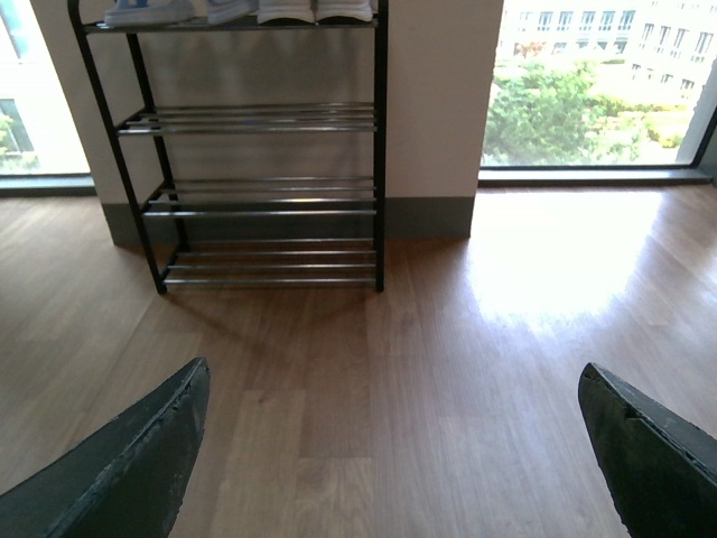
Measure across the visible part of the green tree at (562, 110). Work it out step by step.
True size ≈ 29.6 cm
Endpoints: (562, 70), (562, 165)
Size in pixels = 165 − 70 = 95 px
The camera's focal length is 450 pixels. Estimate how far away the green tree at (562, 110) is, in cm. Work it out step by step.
Depth = focal length × true size / size in pixels = 450 × 29.6 / 95 = 140.2 cm
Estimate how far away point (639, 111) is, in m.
1.391
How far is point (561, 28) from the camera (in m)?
1.251
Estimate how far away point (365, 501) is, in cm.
60.4
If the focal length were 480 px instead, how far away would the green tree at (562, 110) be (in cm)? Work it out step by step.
Depth = focal length × true size / size in pixels = 480 × 29.6 / 95 = 149.6 cm
